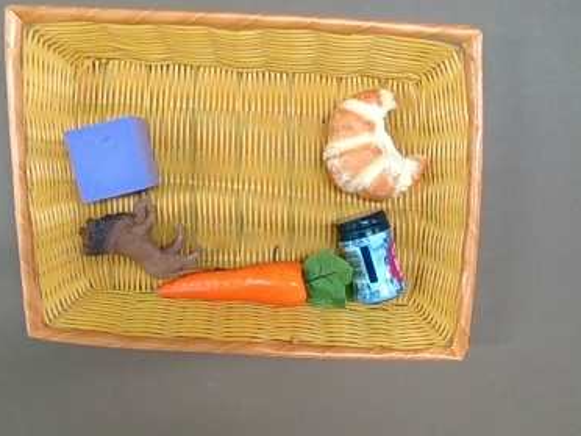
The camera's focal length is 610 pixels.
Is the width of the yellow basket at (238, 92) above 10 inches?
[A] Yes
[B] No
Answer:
[A] Yes
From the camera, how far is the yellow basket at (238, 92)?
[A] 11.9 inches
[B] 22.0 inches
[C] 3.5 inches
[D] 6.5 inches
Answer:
[B] 22.0 inches
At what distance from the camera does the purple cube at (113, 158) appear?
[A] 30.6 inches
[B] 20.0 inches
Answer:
[B] 20.0 inches
